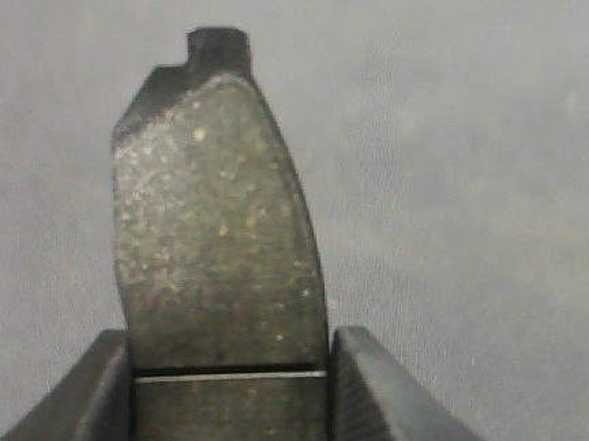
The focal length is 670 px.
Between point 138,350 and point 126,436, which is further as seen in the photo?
point 138,350

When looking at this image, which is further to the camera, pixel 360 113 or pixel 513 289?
pixel 360 113

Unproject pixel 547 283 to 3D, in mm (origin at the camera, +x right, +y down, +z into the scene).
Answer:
(137, 34, 384)

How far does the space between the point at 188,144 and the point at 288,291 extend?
0.107 feet

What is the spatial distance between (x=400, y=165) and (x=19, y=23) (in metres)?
0.300

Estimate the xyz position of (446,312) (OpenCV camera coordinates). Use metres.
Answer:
(0.080, 0.049, 0.367)

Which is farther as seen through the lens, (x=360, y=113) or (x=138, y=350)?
(x=360, y=113)

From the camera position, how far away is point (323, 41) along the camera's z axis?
1.643ft

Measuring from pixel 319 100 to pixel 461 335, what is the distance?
0.187 meters

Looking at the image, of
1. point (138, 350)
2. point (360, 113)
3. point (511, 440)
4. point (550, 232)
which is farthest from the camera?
point (360, 113)

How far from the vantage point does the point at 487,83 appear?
1.587ft

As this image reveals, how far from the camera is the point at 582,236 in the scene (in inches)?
15.99

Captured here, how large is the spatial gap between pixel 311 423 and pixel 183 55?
0.395m

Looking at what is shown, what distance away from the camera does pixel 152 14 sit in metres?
0.507

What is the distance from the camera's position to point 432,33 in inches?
20.32

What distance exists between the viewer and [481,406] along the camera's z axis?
0.337m

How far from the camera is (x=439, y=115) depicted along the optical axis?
0.460 metres

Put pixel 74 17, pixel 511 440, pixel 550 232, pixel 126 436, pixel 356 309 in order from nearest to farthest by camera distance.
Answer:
pixel 126 436 < pixel 511 440 < pixel 356 309 < pixel 550 232 < pixel 74 17

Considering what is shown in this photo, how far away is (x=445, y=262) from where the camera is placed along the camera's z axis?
1.267ft

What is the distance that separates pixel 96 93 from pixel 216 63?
0.354 meters

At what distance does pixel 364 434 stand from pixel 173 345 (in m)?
0.041

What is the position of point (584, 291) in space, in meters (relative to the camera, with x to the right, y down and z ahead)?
(0.156, 0.039, 0.382)

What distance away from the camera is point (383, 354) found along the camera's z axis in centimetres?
11.2
